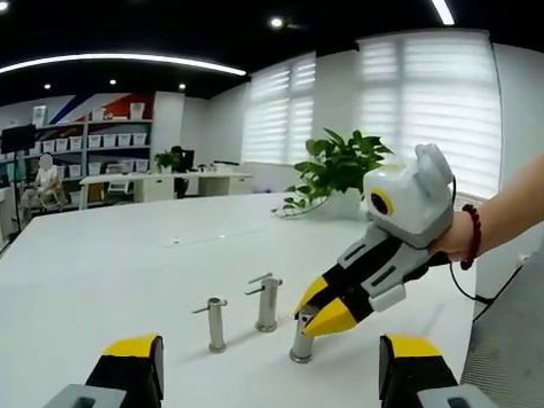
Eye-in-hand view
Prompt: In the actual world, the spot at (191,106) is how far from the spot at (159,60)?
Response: 2.27 metres

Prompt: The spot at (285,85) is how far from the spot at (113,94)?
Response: 3.80 metres

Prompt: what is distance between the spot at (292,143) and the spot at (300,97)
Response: 0.75 metres

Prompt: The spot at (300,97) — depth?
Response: 3.50 metres

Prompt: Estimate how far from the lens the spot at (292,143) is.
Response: 3.67 metres

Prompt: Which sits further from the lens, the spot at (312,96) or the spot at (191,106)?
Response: The spot at (191,106)

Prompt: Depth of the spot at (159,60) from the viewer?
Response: 3.23 metres

